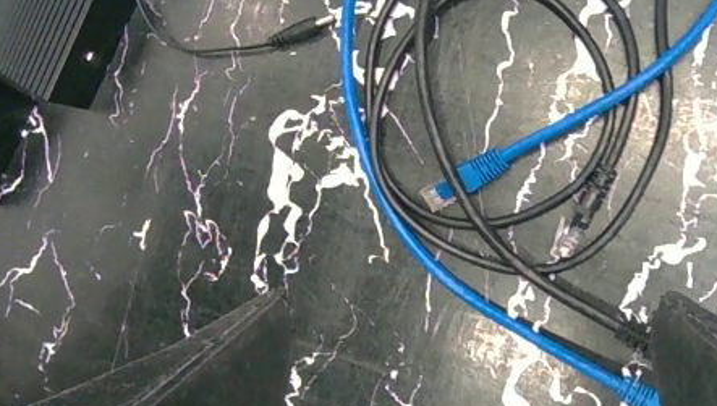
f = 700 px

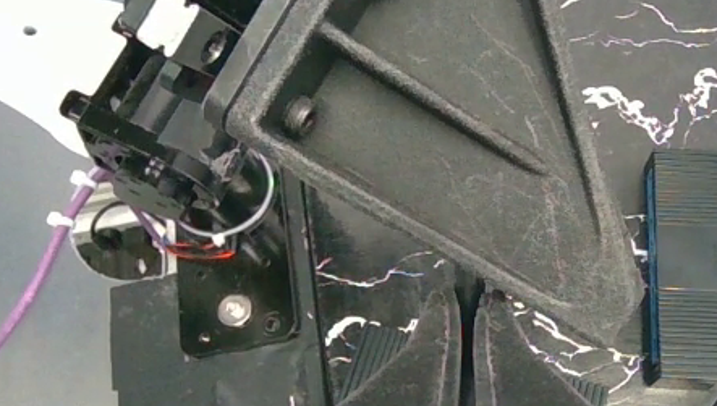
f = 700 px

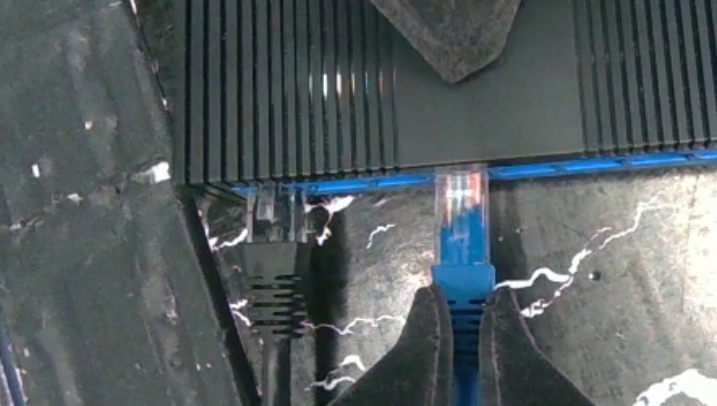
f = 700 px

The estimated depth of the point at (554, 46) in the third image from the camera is 142 mm.
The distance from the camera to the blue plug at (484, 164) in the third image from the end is 318 mm.
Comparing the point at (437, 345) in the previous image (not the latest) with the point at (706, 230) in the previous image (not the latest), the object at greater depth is the point at (706, 230) in the previous image (not the latest).
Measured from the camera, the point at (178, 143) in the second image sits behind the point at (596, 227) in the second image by 215 mm.
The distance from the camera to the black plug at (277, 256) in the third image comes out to 173 mm.
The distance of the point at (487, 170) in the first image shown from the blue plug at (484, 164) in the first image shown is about 3 mm.
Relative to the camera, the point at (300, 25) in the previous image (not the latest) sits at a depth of 118 mm.
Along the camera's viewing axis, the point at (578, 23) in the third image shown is 142 mm out.
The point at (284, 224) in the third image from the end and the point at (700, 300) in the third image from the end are 205 mm apart.
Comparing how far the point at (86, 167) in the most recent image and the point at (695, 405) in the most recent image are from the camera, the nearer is the point at (695, 405) in the most recent image.
